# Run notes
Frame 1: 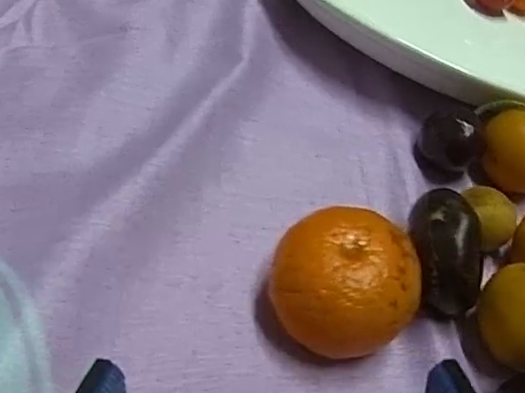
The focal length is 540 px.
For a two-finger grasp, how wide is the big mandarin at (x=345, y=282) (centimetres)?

4.6 centimetres.

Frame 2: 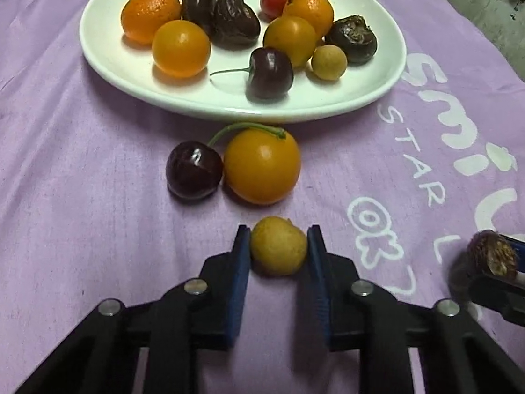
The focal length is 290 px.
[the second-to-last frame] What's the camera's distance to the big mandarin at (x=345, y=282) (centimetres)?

14.4 centimetres.

